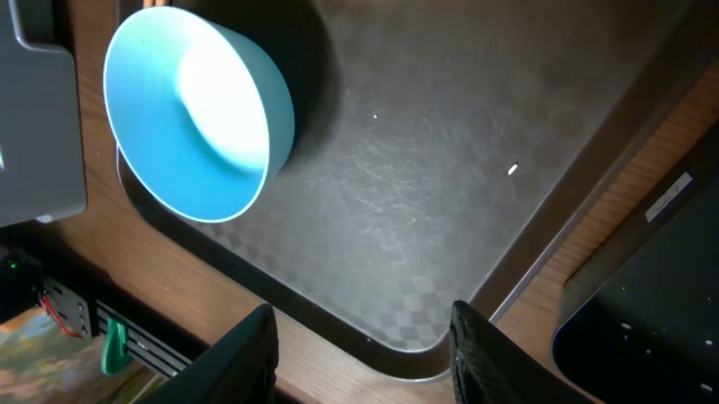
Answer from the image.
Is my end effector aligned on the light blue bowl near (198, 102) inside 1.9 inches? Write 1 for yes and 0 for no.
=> 0
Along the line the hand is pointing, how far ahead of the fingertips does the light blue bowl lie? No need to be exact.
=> Approximately 7 inches
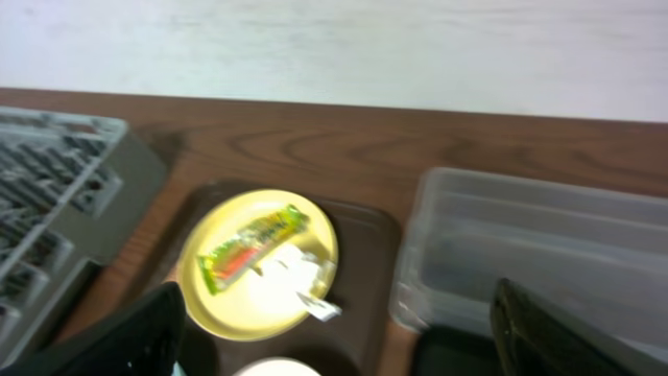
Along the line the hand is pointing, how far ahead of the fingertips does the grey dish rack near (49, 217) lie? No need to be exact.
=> Approximately 10 inches
